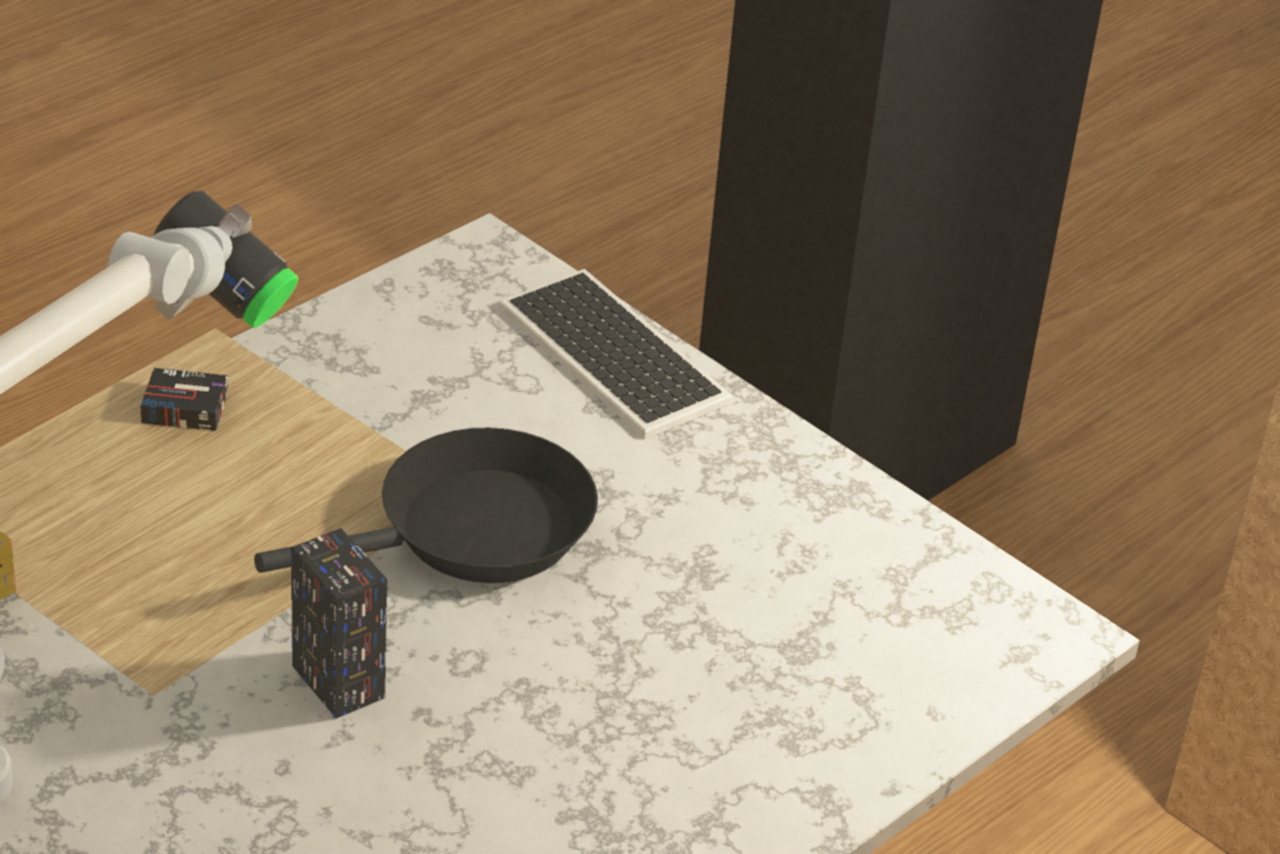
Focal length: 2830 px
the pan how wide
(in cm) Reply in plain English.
My estimate is 23 cm.
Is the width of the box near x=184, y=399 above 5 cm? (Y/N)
Y
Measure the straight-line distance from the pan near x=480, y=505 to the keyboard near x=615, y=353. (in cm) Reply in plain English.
Straight line: 32 cm.
